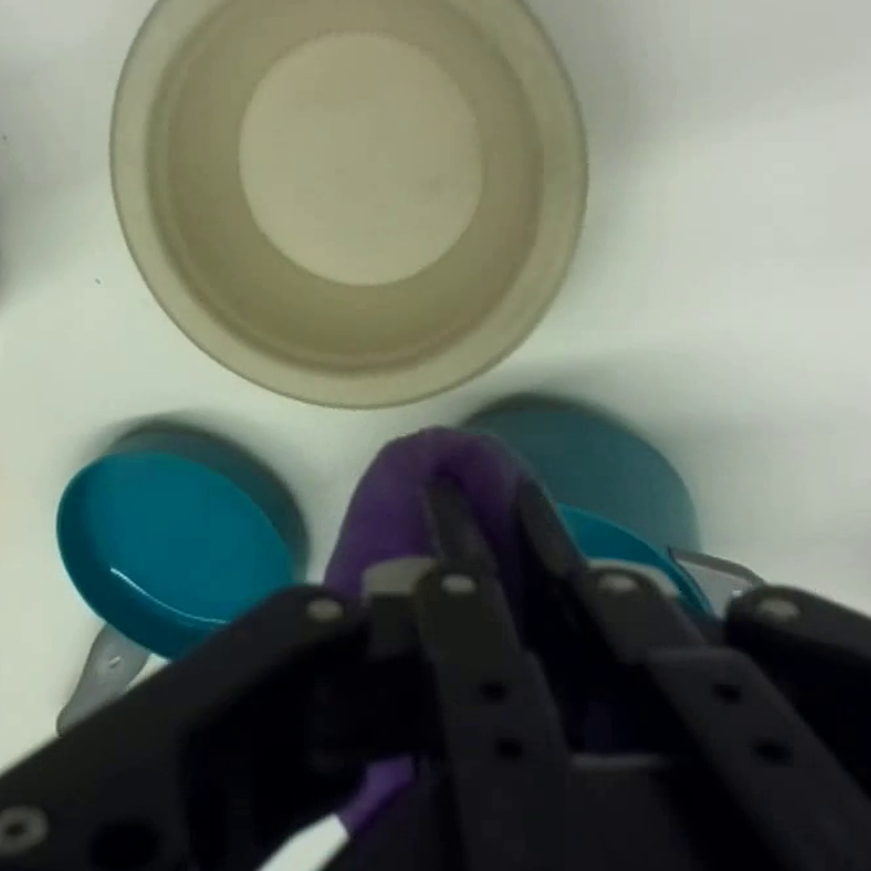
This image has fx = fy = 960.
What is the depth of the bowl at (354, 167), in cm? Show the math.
Physical size ~ 15.3 cm
Opposite edges: (114, 180), (586, 180)
Size in the image = 586 - 114 = 472 px
Depth = focal length * physical size / size in the image = 960 * 15.3 / 472 = 31.1 cm
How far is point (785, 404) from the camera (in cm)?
33.4
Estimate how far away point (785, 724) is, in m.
0.093
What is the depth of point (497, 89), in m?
0.307
